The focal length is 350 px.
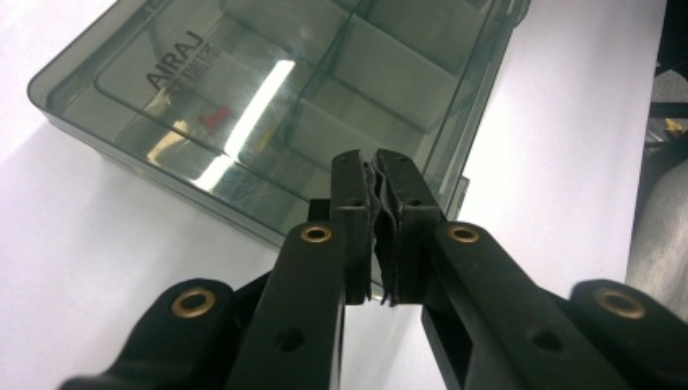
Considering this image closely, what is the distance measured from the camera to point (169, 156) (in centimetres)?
15.5

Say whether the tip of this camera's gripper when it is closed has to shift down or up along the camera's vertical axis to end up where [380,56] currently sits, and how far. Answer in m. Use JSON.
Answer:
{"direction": "up", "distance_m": 0.075}

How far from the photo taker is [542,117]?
0.23 metres

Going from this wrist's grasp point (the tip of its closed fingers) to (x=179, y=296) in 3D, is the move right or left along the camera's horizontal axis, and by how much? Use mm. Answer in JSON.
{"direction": "left", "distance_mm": 39}

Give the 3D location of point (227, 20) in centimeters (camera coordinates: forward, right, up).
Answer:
(18.3, -6.1, 9.1)

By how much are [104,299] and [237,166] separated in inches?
2.92

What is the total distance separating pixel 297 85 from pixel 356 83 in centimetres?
3.2

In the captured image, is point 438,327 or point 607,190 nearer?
point 438,327

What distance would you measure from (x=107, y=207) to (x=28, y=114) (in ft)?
0.17

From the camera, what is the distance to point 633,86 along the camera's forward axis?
0.27 meters

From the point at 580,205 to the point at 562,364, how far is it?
0.677 ft

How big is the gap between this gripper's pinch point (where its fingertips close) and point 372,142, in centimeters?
8.1

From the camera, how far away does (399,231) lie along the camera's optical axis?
0.272 feet

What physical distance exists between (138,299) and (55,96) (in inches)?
3.06

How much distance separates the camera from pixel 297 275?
65 mm

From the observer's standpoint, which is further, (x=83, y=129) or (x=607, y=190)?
(x=607, y=190)

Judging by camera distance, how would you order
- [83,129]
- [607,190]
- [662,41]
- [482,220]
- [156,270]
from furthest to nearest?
[662,41], [607,190], [482,220], [156,270], [83,129]

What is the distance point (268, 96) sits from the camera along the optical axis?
7.00 inches

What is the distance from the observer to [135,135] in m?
0.15

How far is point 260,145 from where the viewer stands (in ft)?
0.56

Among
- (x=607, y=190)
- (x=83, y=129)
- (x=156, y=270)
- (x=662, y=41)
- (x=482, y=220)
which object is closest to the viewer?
(x=83, y=129)

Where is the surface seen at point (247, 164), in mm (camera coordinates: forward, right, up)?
(164, -45, 14)

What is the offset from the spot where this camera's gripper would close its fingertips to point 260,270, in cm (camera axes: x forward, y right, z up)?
(4.2, -4.6, -3.1)

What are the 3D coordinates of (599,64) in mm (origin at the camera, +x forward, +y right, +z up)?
(266, 194, 100)

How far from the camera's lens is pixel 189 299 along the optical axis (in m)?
0.06

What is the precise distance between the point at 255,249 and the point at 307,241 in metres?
0.09

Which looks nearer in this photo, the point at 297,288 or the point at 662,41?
the point at 297,288
